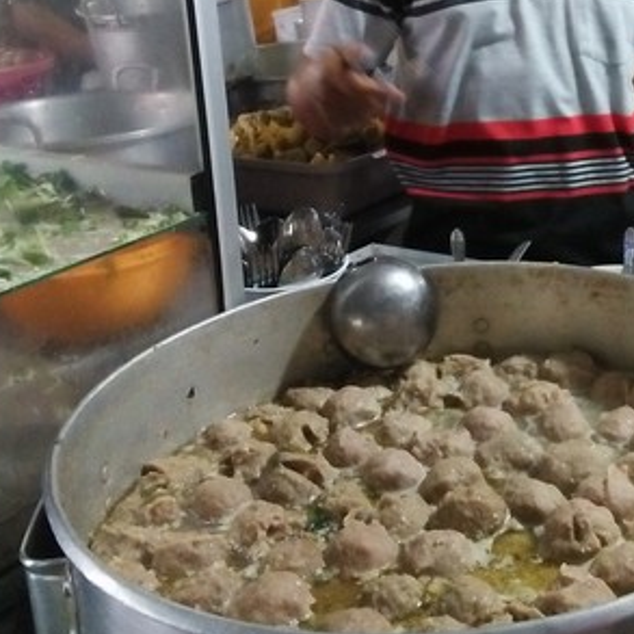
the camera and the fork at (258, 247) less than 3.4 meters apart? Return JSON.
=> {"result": true}
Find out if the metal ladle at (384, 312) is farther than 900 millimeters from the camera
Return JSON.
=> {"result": true}
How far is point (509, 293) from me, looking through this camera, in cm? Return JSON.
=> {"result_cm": 152.9}
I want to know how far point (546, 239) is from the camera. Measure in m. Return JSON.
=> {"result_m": 1.811}
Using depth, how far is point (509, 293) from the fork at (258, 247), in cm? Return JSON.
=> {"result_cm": 54.7}
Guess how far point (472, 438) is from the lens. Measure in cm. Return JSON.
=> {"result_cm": 141.5}
